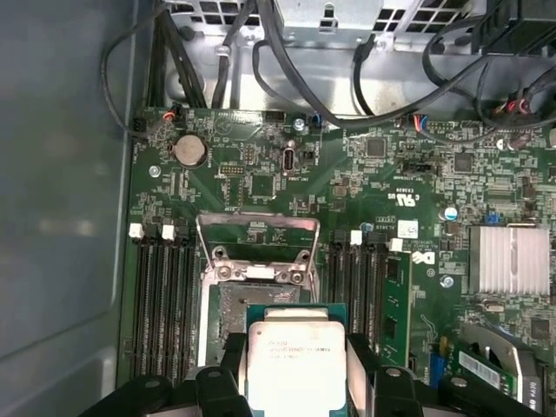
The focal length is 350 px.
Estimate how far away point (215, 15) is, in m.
0.229
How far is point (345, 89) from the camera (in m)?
0.244
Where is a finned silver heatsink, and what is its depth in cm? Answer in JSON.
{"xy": [508, 260], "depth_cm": 21.0}
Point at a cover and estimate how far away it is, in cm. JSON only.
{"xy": [258, 221], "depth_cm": 22.6}
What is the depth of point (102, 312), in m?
0.204
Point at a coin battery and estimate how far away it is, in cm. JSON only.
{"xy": [188, 149], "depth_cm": 22.3}
